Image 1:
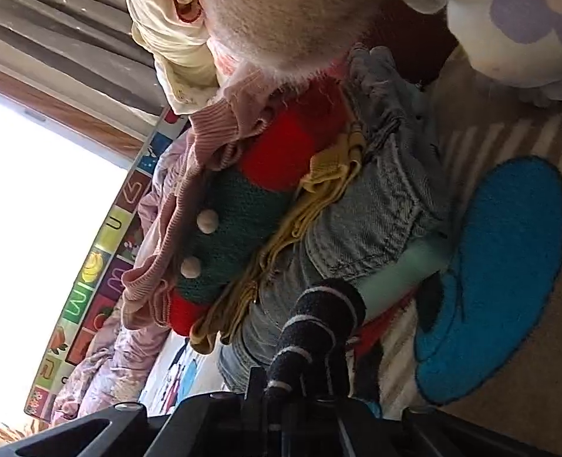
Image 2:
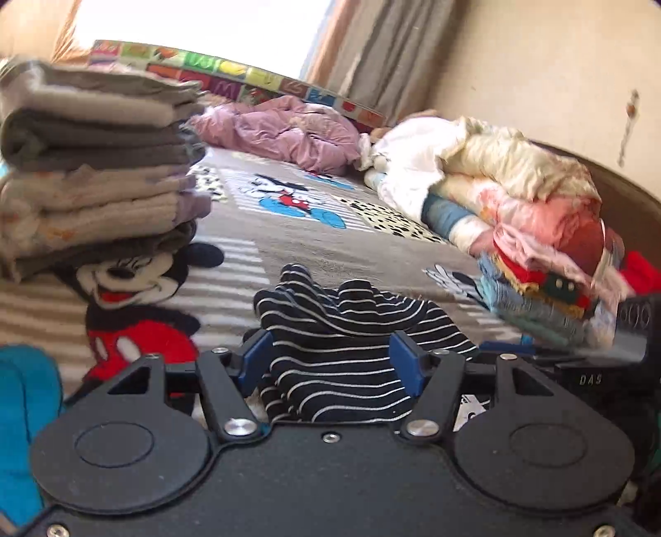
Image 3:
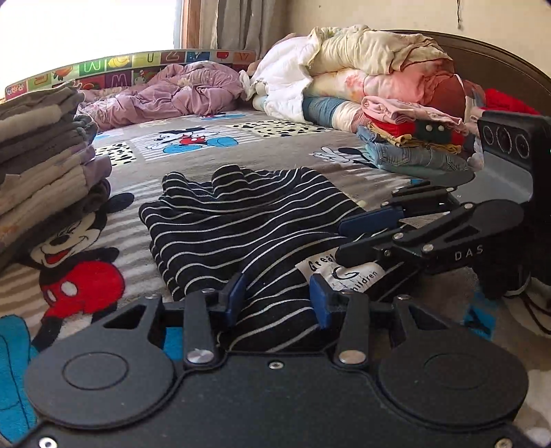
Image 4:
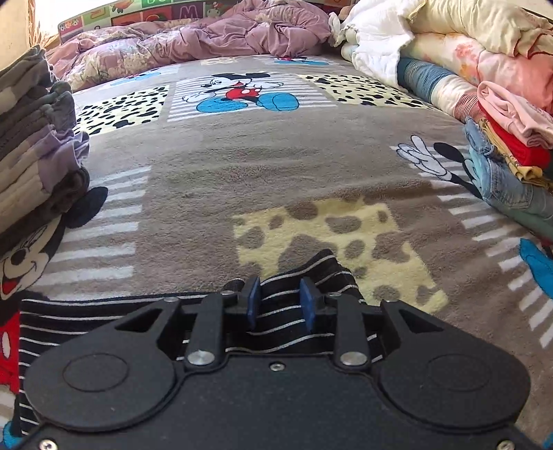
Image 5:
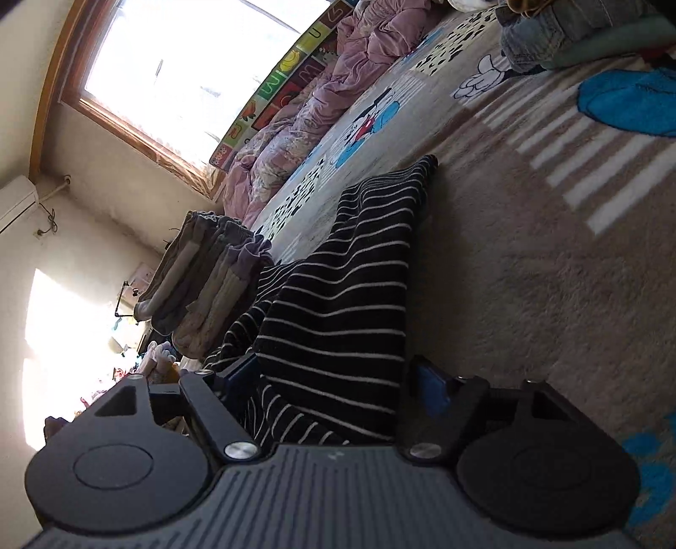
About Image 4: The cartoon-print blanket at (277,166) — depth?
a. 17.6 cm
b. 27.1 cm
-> b. 27.1 cm
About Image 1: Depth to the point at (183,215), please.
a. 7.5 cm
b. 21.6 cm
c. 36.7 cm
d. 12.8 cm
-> b. 21.6 cm
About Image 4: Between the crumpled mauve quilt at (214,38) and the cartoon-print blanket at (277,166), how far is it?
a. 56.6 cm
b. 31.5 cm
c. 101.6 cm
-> c. 101.6 cm
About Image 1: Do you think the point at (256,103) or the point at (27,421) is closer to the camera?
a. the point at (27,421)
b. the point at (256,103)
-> b. the point at (256,103)
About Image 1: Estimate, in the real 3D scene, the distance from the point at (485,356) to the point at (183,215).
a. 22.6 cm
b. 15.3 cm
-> b. 15.3 cm
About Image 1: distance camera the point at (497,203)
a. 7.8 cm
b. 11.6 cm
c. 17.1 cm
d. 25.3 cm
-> c. 17.1 cm
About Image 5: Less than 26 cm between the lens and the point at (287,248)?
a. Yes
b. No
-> b. No
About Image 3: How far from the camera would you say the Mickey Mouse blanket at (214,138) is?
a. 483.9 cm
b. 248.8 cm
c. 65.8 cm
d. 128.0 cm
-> c. 65.8 cm
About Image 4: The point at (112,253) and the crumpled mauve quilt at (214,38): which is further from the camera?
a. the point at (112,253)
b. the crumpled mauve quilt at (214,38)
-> b. the crumpled mauve quilt at (214,38)
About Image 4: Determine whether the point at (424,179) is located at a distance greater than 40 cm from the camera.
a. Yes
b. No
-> b. No
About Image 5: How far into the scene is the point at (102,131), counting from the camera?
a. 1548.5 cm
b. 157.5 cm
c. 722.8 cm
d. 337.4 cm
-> b. 157.5 cm
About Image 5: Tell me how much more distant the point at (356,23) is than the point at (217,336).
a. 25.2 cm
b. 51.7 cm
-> b. 51.7 cm
